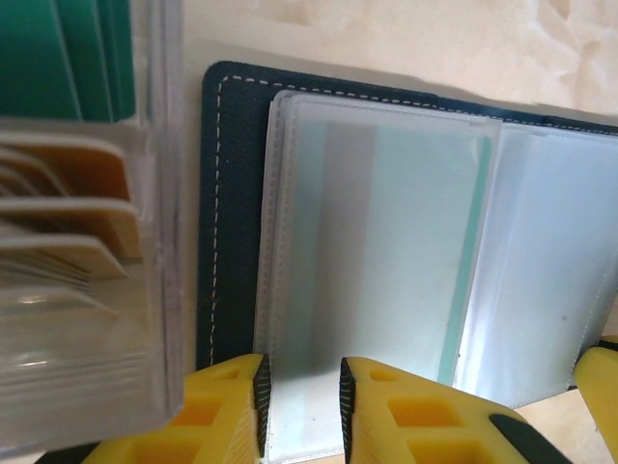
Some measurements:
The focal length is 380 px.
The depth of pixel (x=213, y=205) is 8.4 centimeters.
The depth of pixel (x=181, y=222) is 8.5 centimeters.
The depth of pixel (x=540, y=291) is 13.2 centimeters.
